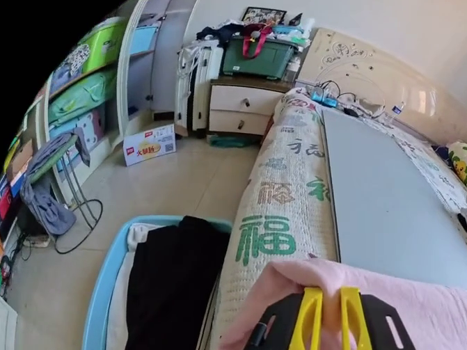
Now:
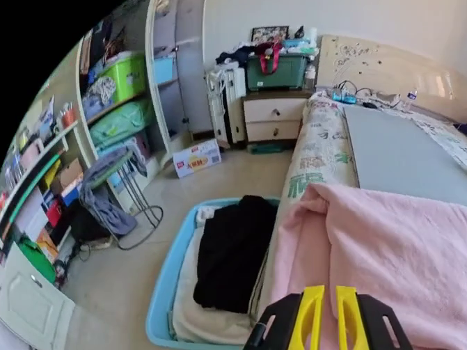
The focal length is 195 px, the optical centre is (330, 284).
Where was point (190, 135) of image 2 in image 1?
[151, 114]
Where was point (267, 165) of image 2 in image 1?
[225, 162]
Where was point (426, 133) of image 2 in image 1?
[408, 157]
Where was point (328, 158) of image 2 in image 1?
[298, 189]
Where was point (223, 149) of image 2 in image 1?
[180, 137]
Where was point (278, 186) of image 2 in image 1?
[234, 192]
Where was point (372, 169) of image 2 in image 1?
[354, 215]
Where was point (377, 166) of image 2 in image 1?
[360, 210]
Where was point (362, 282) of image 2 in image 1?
out of view
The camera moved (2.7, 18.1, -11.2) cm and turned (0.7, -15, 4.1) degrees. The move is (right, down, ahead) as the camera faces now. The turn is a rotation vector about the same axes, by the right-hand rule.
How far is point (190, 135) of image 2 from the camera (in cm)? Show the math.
In image 1: (151, 114)
Lens distortion: too large to triangulate
Estimated depth ≈ 167.0 cm
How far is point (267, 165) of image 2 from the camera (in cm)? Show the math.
In image 1: (225, 162)
Lens distortion: too large to triangulate
Estimated depth ≈ 145.8 cm
